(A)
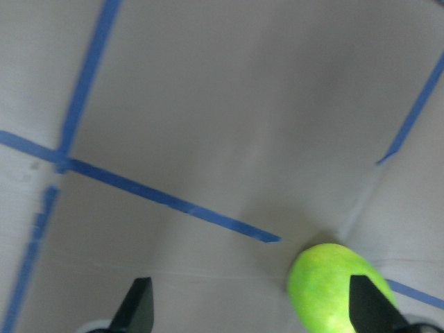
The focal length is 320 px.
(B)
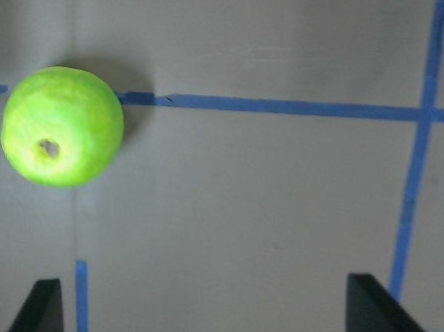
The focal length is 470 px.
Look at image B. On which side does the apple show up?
left
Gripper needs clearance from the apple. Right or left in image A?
left
